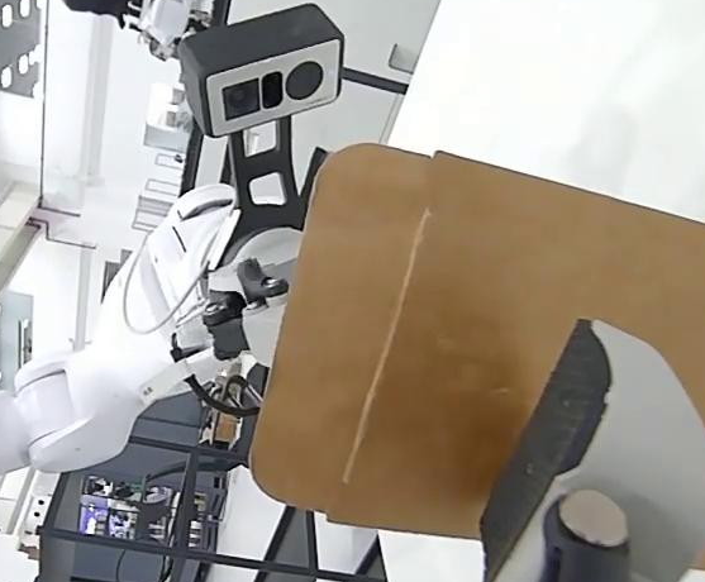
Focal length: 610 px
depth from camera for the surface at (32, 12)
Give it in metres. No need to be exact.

Looks like 5.73 m.

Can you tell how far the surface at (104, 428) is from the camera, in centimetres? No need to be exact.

Roughly 51 cm.

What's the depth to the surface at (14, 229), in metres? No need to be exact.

5.77 m, roughly.

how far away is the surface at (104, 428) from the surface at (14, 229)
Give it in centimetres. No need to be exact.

Estimated: 618 cm.

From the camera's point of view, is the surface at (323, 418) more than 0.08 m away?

yes

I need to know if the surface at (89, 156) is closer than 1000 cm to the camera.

yes

